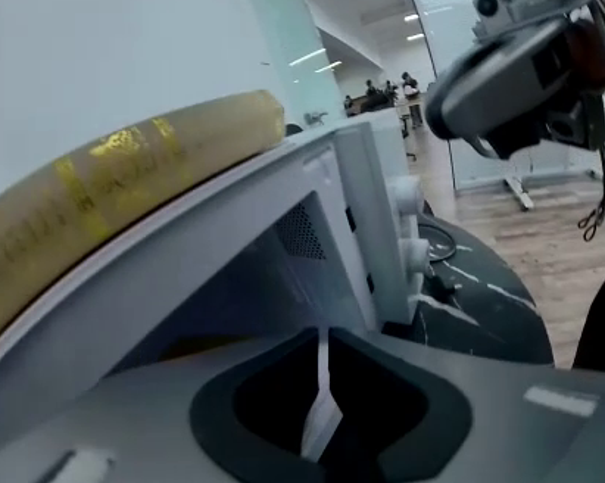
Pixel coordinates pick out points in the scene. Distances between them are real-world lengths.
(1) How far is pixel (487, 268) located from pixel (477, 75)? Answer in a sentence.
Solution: A string stretched from pixel (487, 268) to pixel (477, 75) would measure 31.0 centimetres.
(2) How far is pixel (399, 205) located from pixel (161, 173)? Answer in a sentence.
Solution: A string stretched from pixel (399, 205) to pixel (161, 173) would measure 17.8 centimetres.
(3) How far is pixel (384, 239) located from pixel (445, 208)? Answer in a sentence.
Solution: A string stretched from pixel (384, 239) to pixel (445, 208) would measure 182.8 centimetres.
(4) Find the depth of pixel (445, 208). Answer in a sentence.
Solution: Along the camera's viewing axis, pixel (445, 208) is 161.3 centimetres out.
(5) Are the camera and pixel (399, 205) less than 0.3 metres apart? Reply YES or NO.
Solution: YES
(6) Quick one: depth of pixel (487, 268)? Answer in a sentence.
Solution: The distance from the camera to pixel (487, 268) is 27.2 centimetres.
